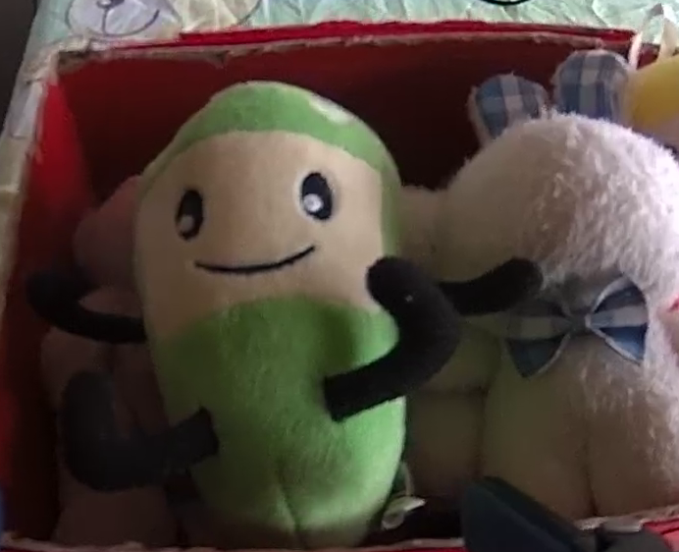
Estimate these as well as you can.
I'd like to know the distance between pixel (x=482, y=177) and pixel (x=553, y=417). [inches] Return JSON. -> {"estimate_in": 2.7}
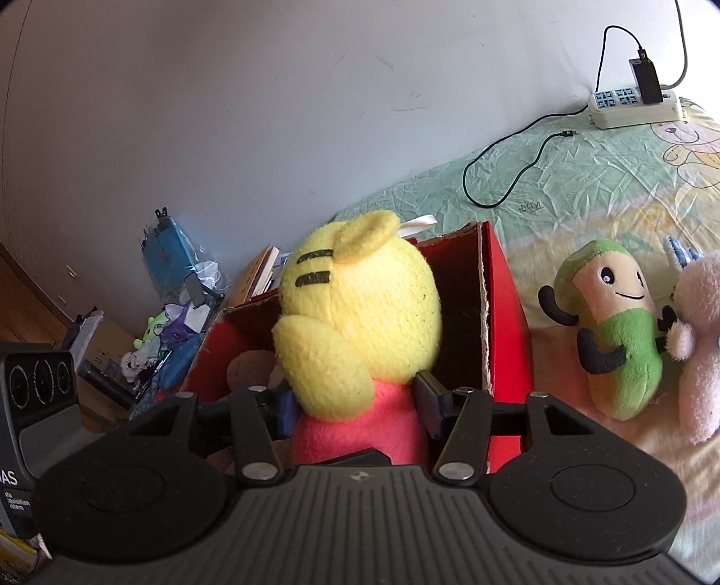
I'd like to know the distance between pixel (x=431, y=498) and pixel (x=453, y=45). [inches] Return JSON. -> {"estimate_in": 24.1}
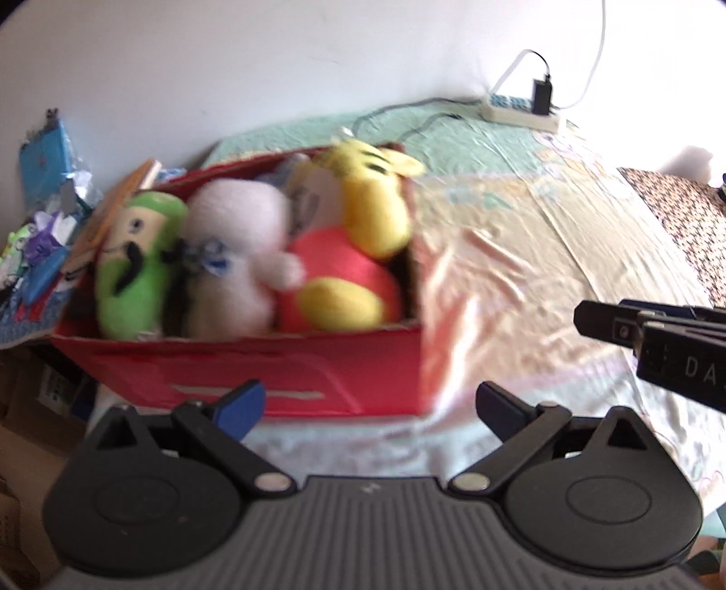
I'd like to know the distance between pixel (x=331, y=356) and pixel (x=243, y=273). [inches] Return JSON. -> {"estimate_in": 2.9}
